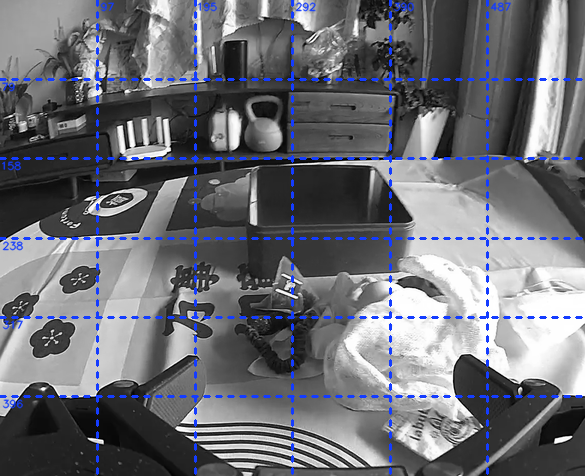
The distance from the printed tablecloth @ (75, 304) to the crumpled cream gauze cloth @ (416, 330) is 0.34 m.
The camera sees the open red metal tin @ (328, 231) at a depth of 0.39 m.
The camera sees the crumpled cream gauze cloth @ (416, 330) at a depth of 0.27 m.
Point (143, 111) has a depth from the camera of 1.73 m.
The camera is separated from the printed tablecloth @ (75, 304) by 0.37 m.
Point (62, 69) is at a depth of 1.61 m.
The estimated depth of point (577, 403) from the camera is 0.07 m.
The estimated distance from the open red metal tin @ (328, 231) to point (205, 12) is 1.67 m.
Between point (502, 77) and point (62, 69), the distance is 2.20 m.
